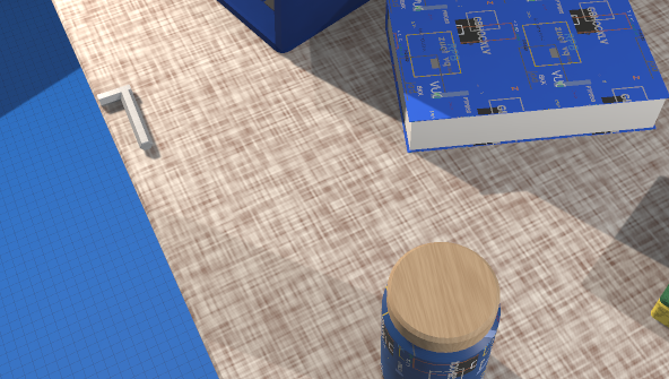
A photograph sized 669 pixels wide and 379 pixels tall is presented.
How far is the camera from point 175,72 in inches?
24.99

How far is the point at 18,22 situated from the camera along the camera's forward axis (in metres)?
1.923

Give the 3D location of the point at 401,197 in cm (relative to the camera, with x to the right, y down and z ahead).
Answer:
(4.7, 0.5, 56.1)

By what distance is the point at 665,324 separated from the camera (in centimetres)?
49.6

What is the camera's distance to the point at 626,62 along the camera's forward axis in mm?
576

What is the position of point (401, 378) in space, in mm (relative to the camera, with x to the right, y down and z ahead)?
(37, 103, 441)

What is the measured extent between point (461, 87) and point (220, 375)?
0.254 meters

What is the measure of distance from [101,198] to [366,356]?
123.5 centimetres

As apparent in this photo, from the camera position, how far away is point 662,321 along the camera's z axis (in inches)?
19.51

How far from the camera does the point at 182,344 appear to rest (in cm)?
144.4

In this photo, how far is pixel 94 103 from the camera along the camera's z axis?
177.1cm

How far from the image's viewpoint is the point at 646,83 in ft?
1.851

